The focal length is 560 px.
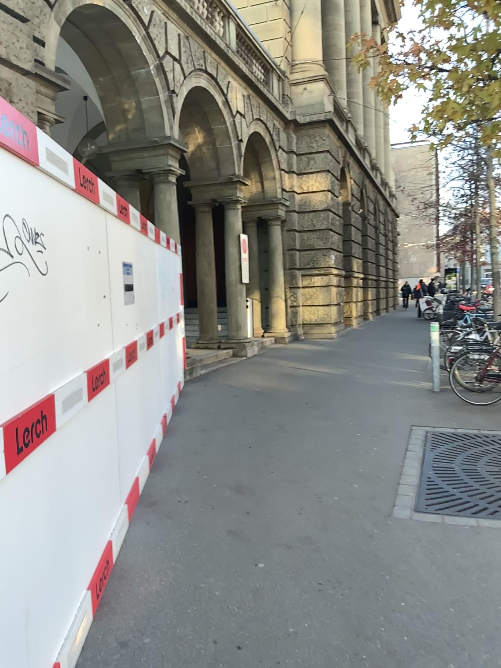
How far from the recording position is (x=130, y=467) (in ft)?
13.1

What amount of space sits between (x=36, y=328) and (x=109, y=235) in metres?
1.48

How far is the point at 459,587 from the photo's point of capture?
2764 mm

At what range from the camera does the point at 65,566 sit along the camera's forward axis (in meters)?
2.23

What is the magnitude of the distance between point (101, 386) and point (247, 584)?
49.9 inches

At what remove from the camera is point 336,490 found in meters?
4.05

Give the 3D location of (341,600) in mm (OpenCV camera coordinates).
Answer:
(444, 1315, 2678)

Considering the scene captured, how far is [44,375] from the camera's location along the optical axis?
2.02 meters

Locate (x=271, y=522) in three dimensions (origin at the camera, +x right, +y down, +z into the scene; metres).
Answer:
(0.14, 1.25, 3.55)

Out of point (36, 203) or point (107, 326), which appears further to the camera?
point (107, 326)

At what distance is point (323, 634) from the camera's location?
2424 mm

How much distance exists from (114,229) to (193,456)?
2.23 metres

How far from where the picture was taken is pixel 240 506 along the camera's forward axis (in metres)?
3.80

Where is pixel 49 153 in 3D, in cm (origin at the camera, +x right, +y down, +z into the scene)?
(-77, -66, 213)

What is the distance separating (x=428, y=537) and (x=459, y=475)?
3.86 ft

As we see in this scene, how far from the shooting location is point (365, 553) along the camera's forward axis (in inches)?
123

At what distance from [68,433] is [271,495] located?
2.07 m

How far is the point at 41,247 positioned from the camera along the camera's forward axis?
2.02 meters

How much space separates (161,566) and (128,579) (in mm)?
205
